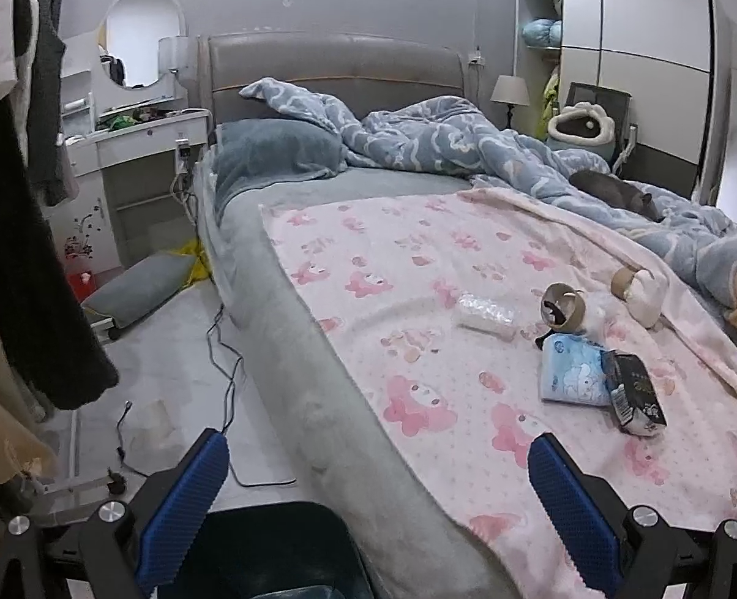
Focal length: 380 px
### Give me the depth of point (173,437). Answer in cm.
77.3

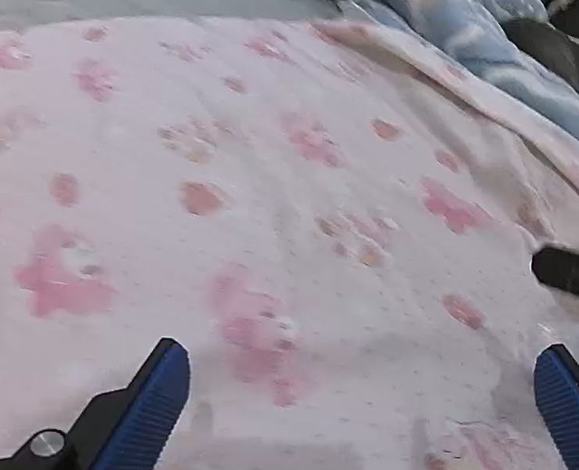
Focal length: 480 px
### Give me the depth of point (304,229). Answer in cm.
29.7

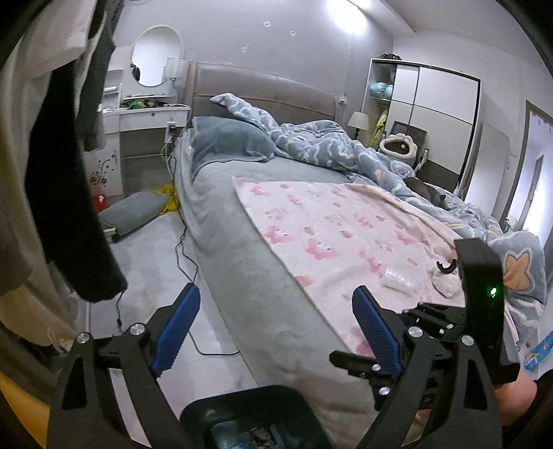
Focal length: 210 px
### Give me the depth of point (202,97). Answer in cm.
127.6

